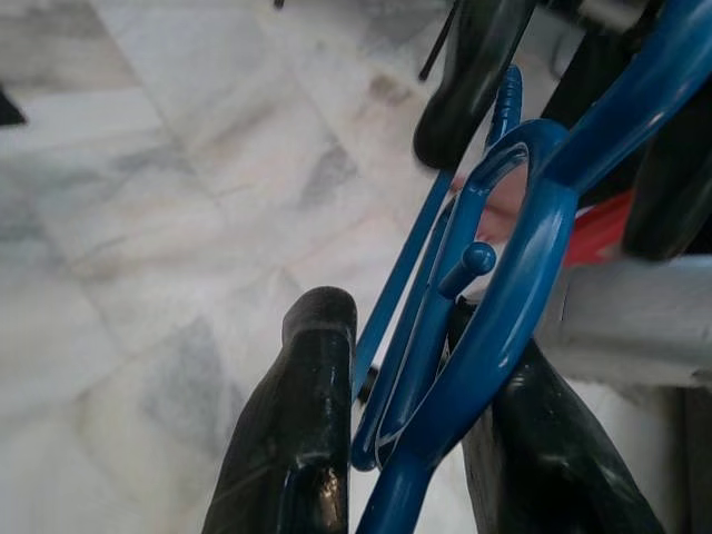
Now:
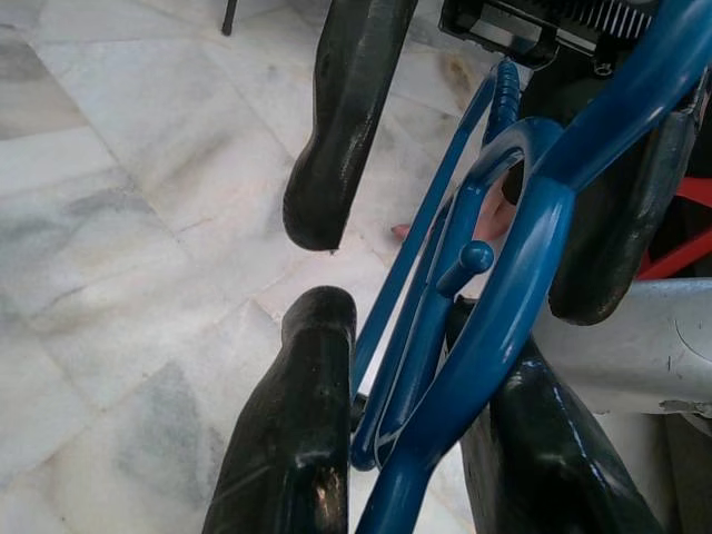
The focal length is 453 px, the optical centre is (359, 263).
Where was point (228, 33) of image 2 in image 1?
[280, 7]
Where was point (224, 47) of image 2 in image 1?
[275, 20]
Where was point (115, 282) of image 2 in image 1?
[154, 237]
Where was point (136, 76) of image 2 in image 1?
[189, 42]
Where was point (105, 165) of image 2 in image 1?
[153, 125]
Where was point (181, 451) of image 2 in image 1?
[203, 403]
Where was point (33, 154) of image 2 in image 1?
[88, 108]
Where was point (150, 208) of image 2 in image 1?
[192, 170]
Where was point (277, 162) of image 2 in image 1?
[317, 138]
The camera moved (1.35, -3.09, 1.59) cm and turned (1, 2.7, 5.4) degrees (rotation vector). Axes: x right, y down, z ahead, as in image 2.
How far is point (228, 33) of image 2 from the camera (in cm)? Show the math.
Same point in image 1: (280, 7)
Lens distortion: small
Without the rotation = (280, 7) rotated by (-1, -2.7, -5.4) degrees = (235, 24)
Parallax in y = 24 - 33 = -9 px, too small to triangulate
Estimated depth: about 110.4 cm
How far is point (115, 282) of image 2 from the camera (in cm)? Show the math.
Same point in image 1: (154, 237)
Lens distortion: small
Without the rotation = (154, 237) rotated by (-1, -2.7, -5.4) degrees = (127, 265)
Parallax in y = 265 - 282 = -17 px
Pixels from centre = 265 - 263 = 2 px
Depth = (focal length * move down - pixels from centre * move ahead) / parallax = (453 * (-3.09) - 2 * 1.59) / (-17) = (-1399.77 - 3.18) / (-17) = -1402.95 / (-17) = 82.5 cm
